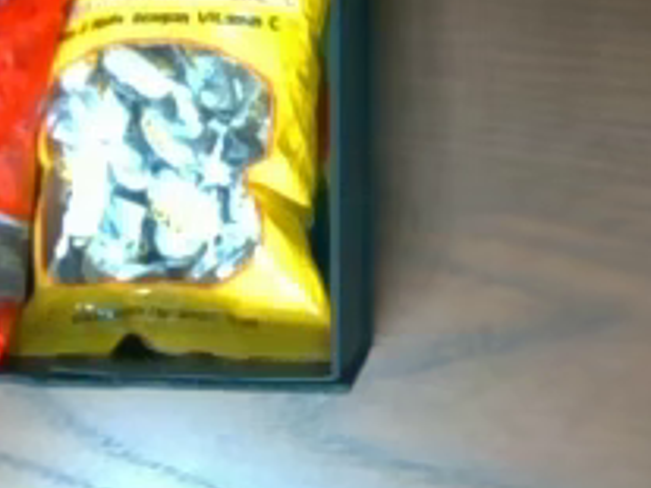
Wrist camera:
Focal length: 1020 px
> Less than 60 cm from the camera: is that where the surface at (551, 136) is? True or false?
true
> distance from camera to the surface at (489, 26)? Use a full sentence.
The camera is separated from the surface at (489, 26) by 33.8 cm.
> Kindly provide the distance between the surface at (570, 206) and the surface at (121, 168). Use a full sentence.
Measured point to point, the surface at (570, 206) and the surface at (121, 168) are 14.5 cm apart.
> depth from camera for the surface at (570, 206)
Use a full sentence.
In this image, the depth of the surface at (570, 206) is roughly 33.6 cm.
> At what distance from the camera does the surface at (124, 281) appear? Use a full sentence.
The camera sees the surface at (124, 281) at a depth of 30.5 cm.
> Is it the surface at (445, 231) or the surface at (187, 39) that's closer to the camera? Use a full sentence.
Comparing the surface at (445, 231) and the surface at (187, 39), the smaller distance from the camera belongs to the surface at (187, 39).
